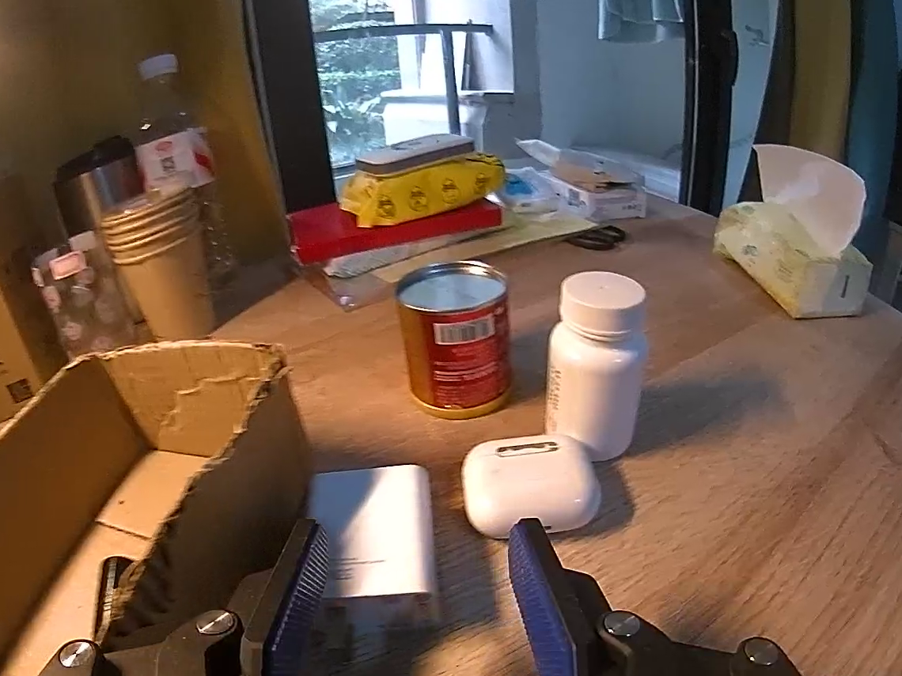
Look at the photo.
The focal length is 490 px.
Q1. If a bug swapped left and right in a detector, which object would it wrongly call the left one, the yellow pack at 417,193 or the white pill bottle at 597,350?
A1. the white pill bottle

Q2. Sliding the white pill bottle at 597,350 straight sideways in the image until it meets the yellow pack, which direction would it travel: right or left?
A2. left

Q3. A laser rangefinder at the camera fires one pulse that strikes both the yellow pack and the white pill bottle at 597,350. Does the reflection off the yellow pack come back later?
A3. yes

Q4. Does `assert z(the yellow pack) <= z(the white pill bottle at 597,350)` pass, with z the distance along the camera's optical axis?
A4. no

